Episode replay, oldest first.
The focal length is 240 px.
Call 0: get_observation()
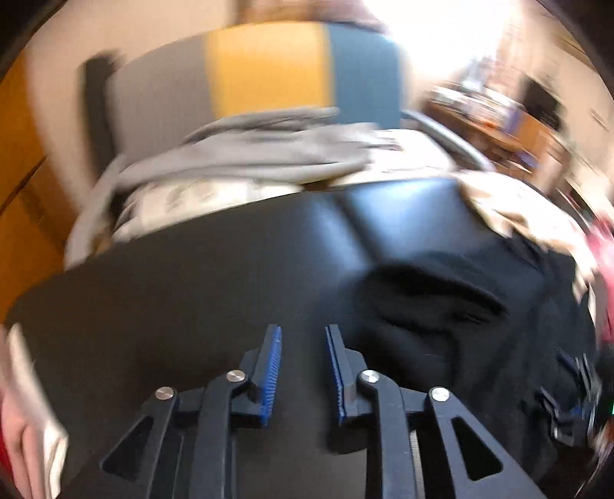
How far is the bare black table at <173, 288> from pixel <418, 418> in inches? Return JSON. {"result_in": 11.2}
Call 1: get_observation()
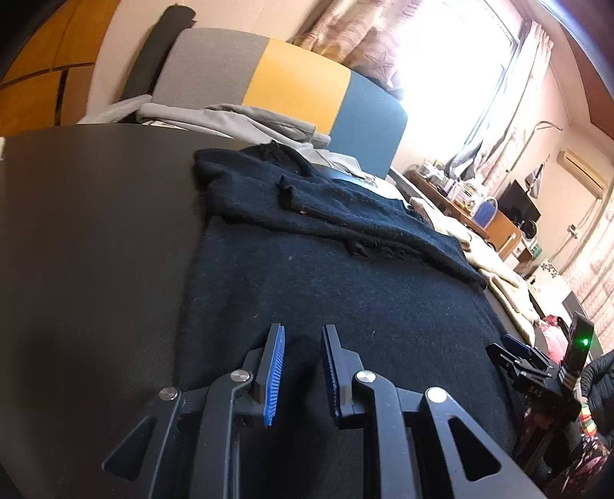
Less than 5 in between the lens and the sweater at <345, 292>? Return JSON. {"result": false}
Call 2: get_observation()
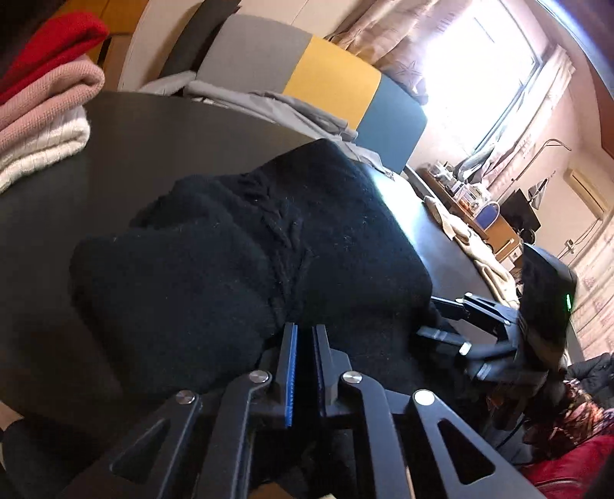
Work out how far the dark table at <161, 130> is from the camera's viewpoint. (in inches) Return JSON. {"result_in": 9.9}
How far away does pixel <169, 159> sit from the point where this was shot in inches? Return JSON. {"result_in": 8.7}
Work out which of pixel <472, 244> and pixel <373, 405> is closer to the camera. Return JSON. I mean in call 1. {"result": "pixel <373, 405>"}
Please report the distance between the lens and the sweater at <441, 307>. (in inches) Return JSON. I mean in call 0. {"result_in": 8.3}
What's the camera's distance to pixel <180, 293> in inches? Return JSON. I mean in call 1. {"result_in": 4.9}
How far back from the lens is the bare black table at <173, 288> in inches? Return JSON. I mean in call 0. {"result_in": 10.4}
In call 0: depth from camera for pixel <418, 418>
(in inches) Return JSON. {"result_in": 2.5}
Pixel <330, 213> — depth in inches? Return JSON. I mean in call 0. {"result_in": 13.4}
